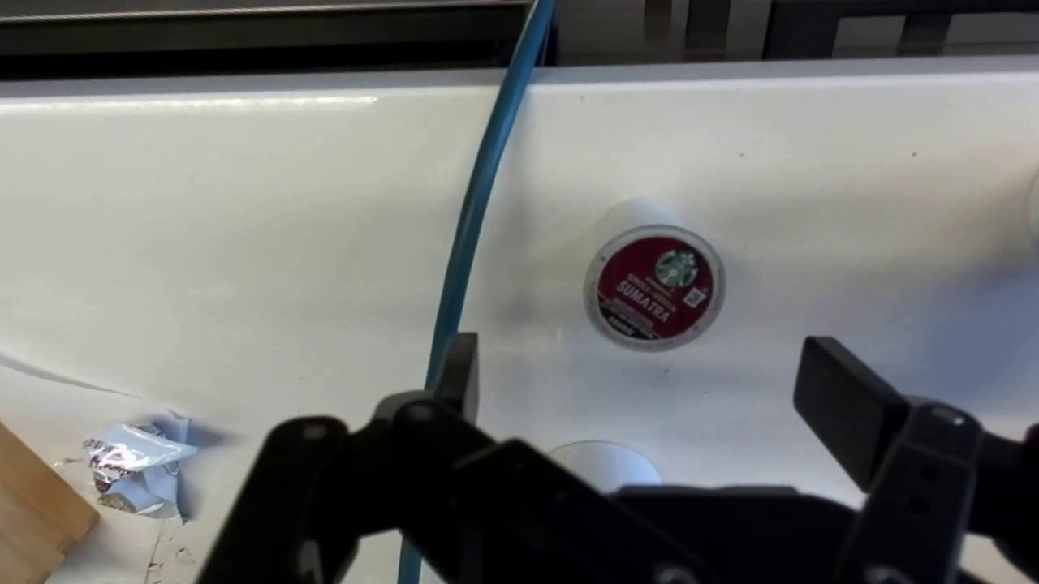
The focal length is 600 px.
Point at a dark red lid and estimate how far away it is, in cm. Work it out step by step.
Location: (654, 289)
Edge pixels: (586, 288), (722, 288)
Size in pixels = 722 - 586 = 136 px
True size ≈ 4.6 cm
Distance from the camera = focal length * true size / size in pixels = 600 * 4.6 / 136 = 20.3 cm
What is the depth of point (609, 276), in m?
0.20
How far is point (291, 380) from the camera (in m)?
0.28
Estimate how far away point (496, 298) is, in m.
0.26
